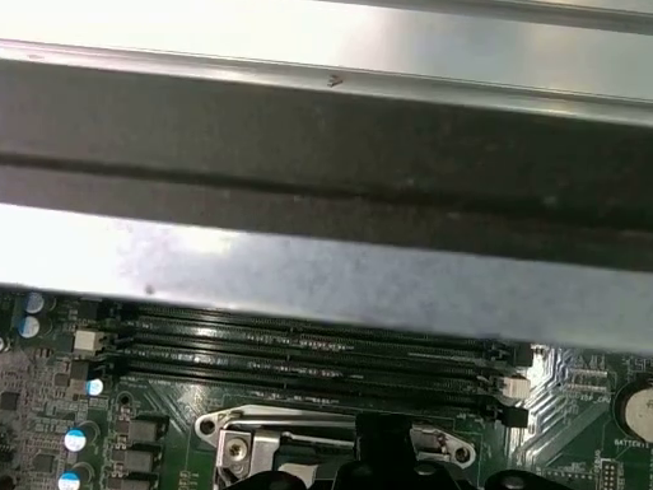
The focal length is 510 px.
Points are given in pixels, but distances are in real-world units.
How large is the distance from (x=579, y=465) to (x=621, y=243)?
0.176 meters

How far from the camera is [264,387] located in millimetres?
187

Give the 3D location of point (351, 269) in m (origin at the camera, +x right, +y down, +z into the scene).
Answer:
(0.002, 0.002, 0.041)

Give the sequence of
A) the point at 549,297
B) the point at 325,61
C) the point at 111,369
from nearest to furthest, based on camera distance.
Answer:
the point at 549,297, the point at 111,369, the point at 325,61

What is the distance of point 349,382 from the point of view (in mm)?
185

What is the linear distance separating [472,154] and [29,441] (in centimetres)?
20.9

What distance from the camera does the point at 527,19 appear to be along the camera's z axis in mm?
219

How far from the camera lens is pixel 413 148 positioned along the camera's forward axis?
0.040 meters

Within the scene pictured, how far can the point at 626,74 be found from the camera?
0.708 feet

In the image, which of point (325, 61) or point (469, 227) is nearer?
point (469, 227)

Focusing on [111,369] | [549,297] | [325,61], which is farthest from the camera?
[325,61]

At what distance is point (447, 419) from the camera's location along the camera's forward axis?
0.183 meters

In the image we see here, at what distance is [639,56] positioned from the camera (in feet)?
0.708

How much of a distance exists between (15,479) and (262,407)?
0.094m

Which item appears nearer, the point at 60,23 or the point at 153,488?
the point at 153,488

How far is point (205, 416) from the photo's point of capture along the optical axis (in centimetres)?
18.7

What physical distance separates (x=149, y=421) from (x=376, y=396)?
8.2cm

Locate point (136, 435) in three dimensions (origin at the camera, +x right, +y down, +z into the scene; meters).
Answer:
(-0.067, 0.068, 0.182)

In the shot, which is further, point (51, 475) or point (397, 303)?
point (51, 475)

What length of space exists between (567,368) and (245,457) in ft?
0.401

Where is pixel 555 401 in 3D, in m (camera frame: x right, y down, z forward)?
(0.085, 0.058, 0.182)

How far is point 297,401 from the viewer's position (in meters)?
0.186

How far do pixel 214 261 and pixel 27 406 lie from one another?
19.0cm
